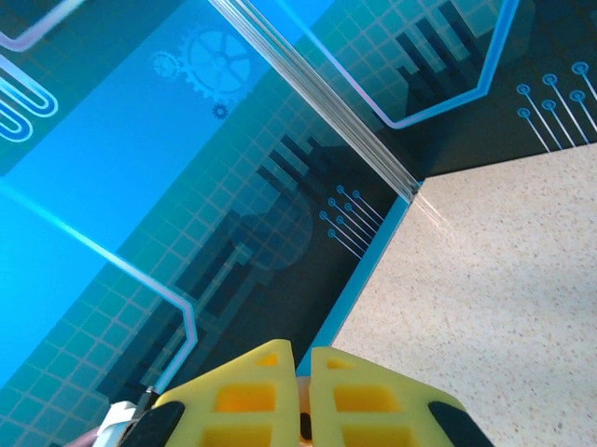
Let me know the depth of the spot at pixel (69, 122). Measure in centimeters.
58
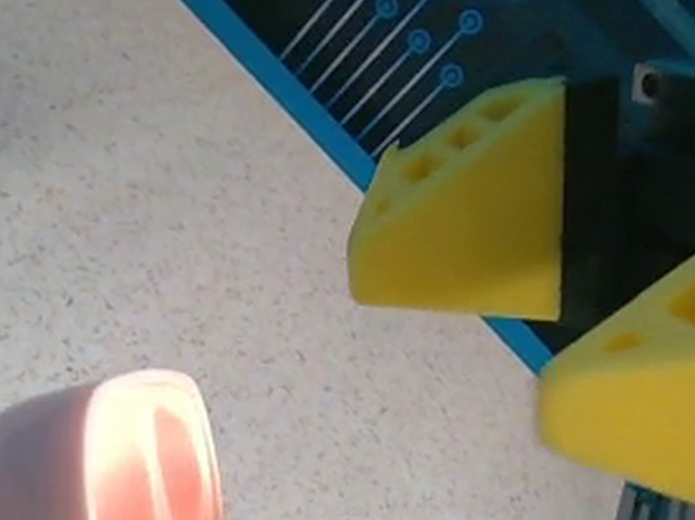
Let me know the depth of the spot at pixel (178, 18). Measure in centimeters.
75
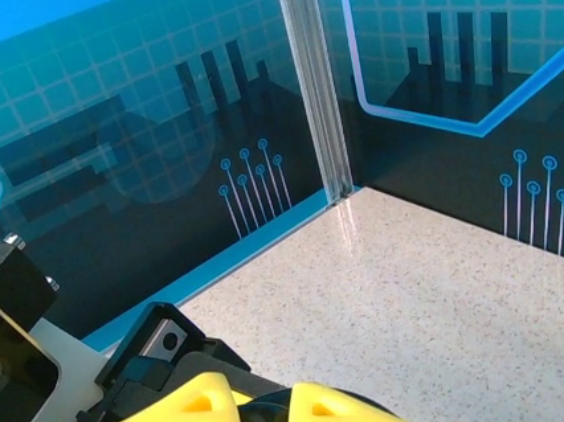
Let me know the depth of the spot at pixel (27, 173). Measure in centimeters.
65
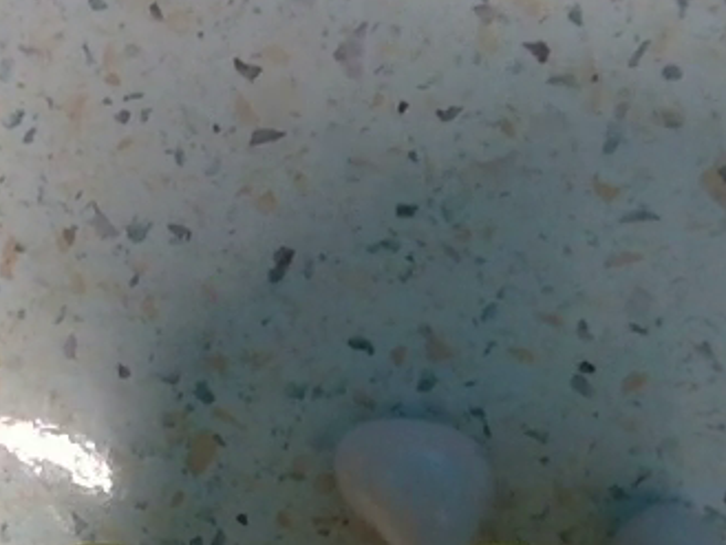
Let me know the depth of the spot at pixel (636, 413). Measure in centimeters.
10
